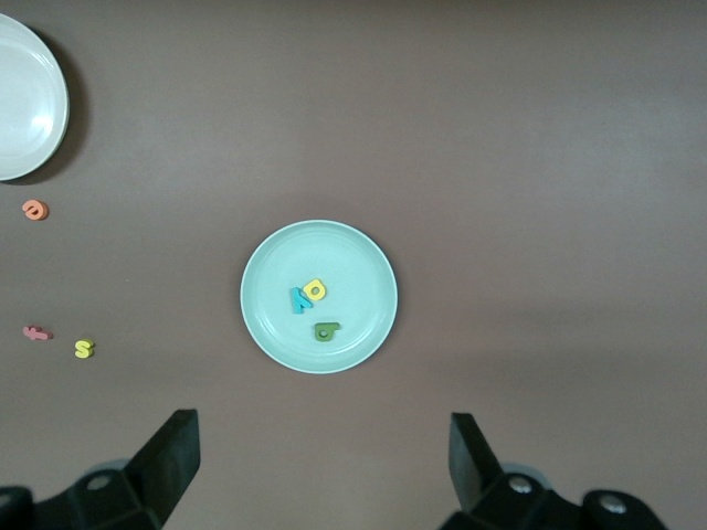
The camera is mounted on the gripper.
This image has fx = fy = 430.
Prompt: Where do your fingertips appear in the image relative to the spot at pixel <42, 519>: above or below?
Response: Above

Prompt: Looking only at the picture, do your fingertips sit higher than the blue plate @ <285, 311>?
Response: No

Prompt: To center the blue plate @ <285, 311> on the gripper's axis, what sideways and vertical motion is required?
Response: 7.9 cm left, 4.6 cm down

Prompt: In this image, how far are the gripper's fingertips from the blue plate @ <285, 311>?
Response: Around 40.9 cm

